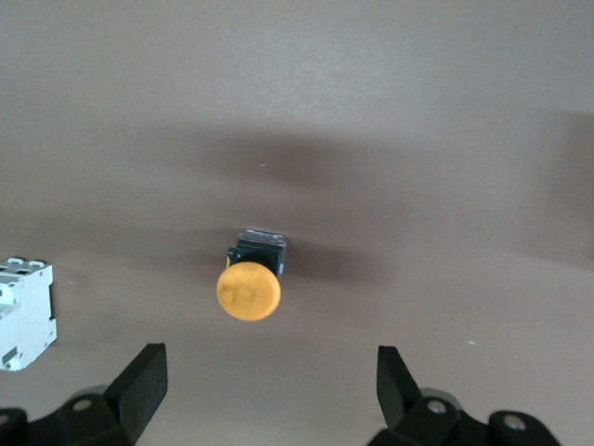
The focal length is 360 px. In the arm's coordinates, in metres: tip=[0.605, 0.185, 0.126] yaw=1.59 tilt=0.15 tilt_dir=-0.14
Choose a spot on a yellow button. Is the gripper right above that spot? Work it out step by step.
Yellow button: pixel (248, 288)
Going straight down, the gripper lands at: (282, 297)
Offset right in the picture ~ -0.021 m
Offset up in the picture ~ 0.006 m
Picture right, in the arm's axes = (cos(yaw), sin(yaw)) = (cos(1.59), sin(1.59)) = (-0.019, 1.000)
Picture up, in the arm's axes = (-sin(yaw), cos(yaw)) = (-1.000, -0.019)
Move = offset right * picture right + offset up * picture up = -0.021 * (-0.019, 1.000) + 0.006 * (-1.000, -0.019) = (-0.006, -0.021) m
New position = tip + move = (0.605, 0.185) + (-0.006, -0.021) = (0.599, 0.164) m
Length of the move = sqrt((-0.006)**2 + (-0.021)**2) = 0.022 m
Lined up (within 0.02 m)? 0.022 >= 0.02, so no
